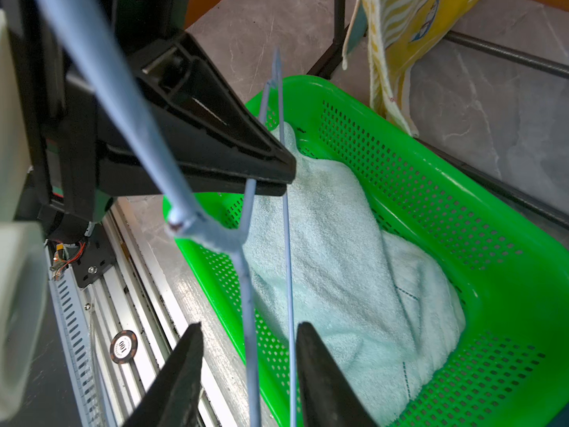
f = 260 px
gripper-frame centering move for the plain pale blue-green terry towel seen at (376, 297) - 14 cm right, 14 cm down
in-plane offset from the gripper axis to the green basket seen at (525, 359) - 22 cm right, 12 cm down
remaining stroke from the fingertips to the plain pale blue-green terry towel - 14 cm
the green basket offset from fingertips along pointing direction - 7 cm
